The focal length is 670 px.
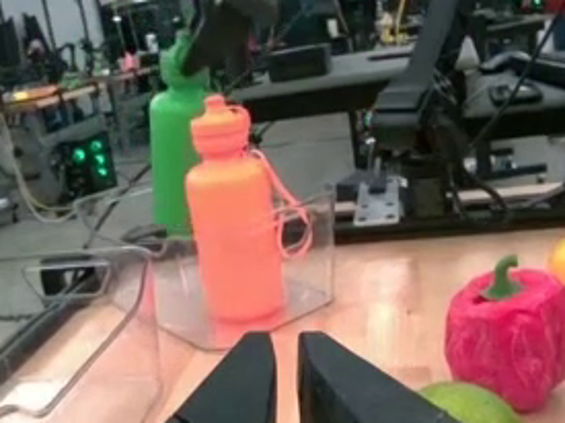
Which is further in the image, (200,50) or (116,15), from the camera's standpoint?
(116,15)

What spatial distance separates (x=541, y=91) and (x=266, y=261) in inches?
31.63

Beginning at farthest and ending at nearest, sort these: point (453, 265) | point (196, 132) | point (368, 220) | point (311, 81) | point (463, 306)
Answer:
point (311, 81) → point (368, 220) → point (453, 265) → point (196, 132) → point (463, 306)

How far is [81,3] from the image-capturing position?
5375 mm

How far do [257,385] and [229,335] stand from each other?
493 mm

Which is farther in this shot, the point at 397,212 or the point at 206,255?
the point at 397,212

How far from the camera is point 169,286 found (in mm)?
692

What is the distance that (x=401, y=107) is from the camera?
0.733 m

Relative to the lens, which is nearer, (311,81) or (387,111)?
(387,111)

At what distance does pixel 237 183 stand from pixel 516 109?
0.723 meters

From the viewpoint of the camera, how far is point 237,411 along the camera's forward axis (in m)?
0.075

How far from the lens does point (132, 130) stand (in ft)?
17.253

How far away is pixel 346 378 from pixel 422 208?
2.266 feet

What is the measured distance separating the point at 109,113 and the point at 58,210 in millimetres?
1155

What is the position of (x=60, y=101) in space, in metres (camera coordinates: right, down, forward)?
(-1.551, -0.765, 4.544)

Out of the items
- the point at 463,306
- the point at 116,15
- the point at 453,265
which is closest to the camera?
the point at 463,306

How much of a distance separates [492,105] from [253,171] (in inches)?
27.85

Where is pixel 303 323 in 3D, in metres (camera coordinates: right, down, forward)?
(0.016, 0.097, 0.578)

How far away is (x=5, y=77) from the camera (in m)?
4.466

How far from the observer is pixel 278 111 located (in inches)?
47.37

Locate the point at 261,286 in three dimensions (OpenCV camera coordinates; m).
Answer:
(-0.019, 0.065, 0.573)

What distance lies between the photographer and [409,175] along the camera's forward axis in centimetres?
76.4

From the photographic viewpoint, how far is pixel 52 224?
402.8cm
